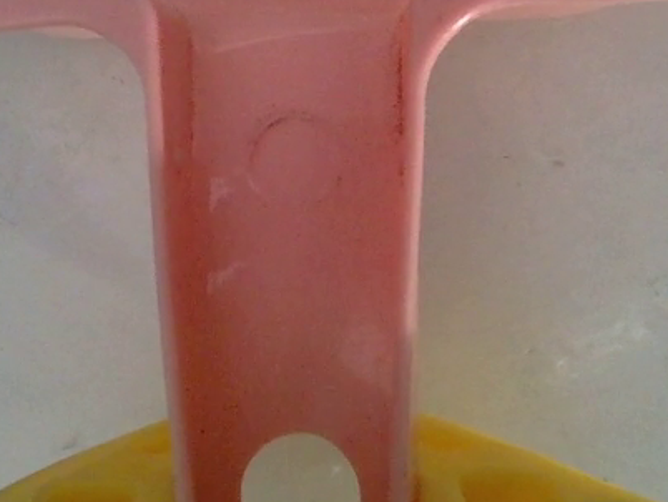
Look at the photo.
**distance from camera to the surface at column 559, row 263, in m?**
~0.098 meters

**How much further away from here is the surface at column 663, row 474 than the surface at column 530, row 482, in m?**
~0.028 meters

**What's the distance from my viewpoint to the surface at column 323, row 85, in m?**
~0.069 meters

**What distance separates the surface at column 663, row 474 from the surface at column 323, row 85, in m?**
~0.080 meters

